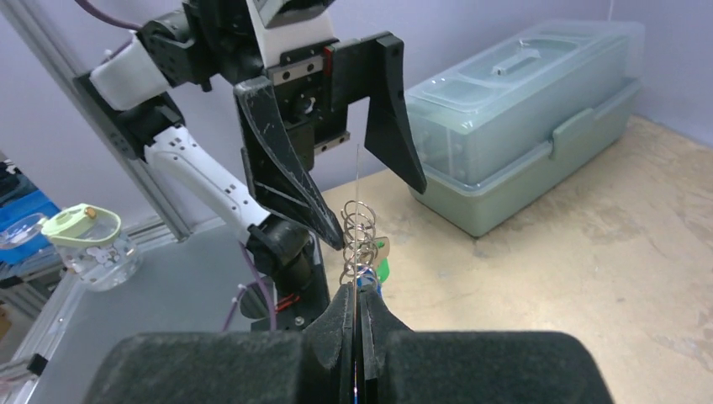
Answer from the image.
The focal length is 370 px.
Query: What's the depth to the spot at pixel (595, 321), in metres?
Result: 0.453
Query: The spot at pixel (140, 153) vs the spot at pixel (351, 28): is the first one nearer the camera? True or false?
Result: True
Query: Could you estimate how far the spot at pixel (211, 240) is from the camera, in metres?
Result: 0.799
Query: From the viewpoint of this shot, is the spot at pixel (108, 245) under 0.5m away? True or false?
Result: False
Query: How much distance separates the camera from the spot at pixel (550, 134), in metres?
Result: 0.568
Query: Say whether the spot at pixel (589, 126) is located less than 1m from the camera that shot this. True or false?
Result: True
Query: Between the spot at pixel (108, 245) and the spot at pixel (550, 134), how far is it, in metres?
Result: 0.837
Query: distance from the spot at pixel (211, 240) to the spot at pixel (595, 321), in metres?
Result: 0.718
